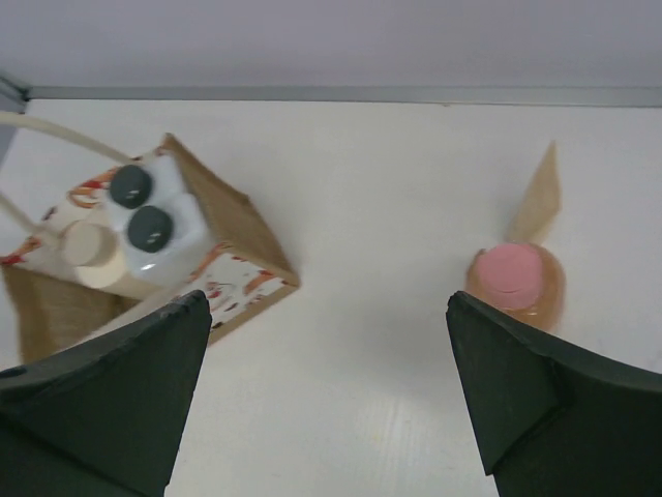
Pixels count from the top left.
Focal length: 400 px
The lateral shift required before the jaws line up with the pale looped handle at 14,119 is 23.3 centimetres to the left.
Along where the gripper points, the separation between its tips and the pink cap at 509,294 is 6.9 centimetres.
For the fingers to line up with the pink cap at 509,294, the hand should shift 12.1 centimetres to the right.
